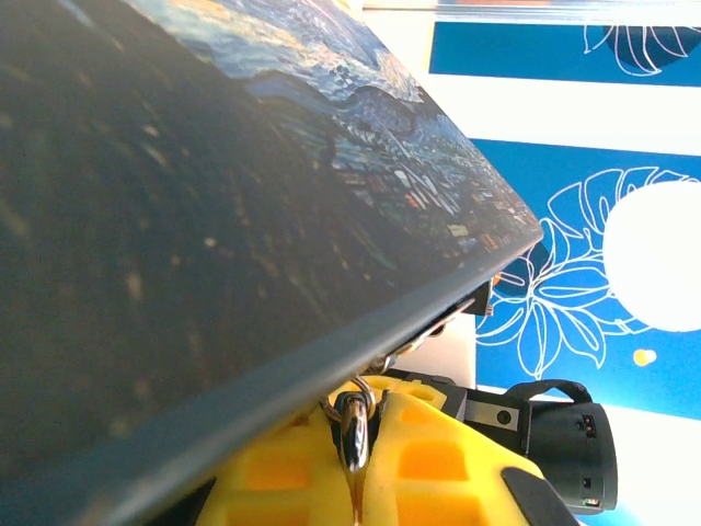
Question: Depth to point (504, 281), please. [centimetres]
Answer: Close to 72.6 centimetres.

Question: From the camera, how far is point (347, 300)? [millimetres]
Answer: About 61 millimetres.

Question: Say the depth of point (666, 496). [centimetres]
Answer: Estimated at 66.9 centimetres.

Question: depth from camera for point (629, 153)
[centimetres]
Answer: The depth is 70.5 centimetres.

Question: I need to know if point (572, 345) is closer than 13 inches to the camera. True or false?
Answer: false

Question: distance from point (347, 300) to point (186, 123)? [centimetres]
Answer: It's about 3.3 centimetres.

